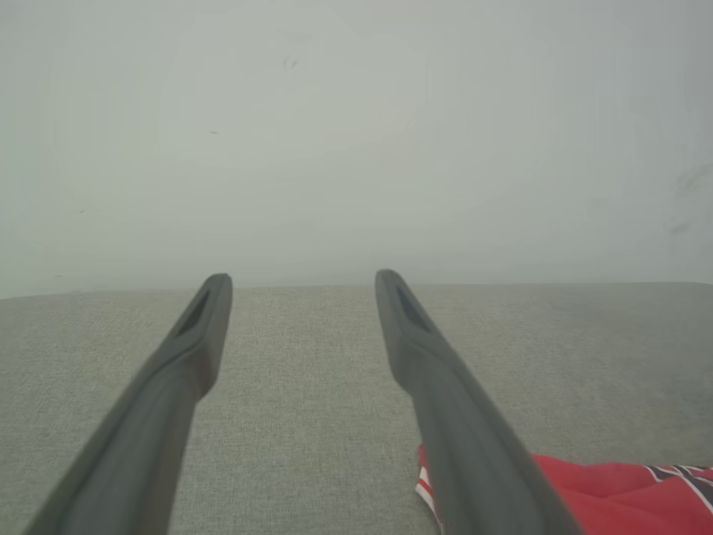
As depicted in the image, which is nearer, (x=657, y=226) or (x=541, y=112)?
(x=541, y=112)

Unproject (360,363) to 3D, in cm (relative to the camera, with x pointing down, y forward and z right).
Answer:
(8.5, 32.5, 0.3)

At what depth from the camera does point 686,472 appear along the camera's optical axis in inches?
9.48

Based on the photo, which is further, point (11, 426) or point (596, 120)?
point (596, 120)

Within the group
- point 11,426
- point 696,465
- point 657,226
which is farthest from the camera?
point 657,226

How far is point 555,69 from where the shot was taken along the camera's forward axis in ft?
1.784

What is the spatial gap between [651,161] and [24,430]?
899 mm

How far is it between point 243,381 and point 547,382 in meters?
0.255

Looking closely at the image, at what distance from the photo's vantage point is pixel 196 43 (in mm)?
440

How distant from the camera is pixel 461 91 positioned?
1.742 ft

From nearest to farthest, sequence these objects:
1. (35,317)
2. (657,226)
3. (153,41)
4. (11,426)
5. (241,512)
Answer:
(241,512)
(11,426)
(35,317)
(153,41)
(657,226)

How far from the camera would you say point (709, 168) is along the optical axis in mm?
676

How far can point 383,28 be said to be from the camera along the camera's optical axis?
0.475m

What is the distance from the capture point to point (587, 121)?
1.937ft

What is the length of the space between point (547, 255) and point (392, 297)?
69.1 centimetres

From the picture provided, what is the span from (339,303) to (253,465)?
8.29 inches

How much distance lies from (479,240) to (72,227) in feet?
2.178

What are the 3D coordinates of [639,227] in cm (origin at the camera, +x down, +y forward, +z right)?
(-7.5, 70.6, 52.1)

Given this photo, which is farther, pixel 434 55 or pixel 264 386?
pixel 434 55

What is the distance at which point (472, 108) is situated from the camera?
545mm

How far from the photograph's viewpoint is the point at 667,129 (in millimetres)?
625

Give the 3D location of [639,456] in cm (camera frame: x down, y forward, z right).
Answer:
(13.2, 26.7, 19.7)

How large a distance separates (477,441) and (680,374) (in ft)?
1.322
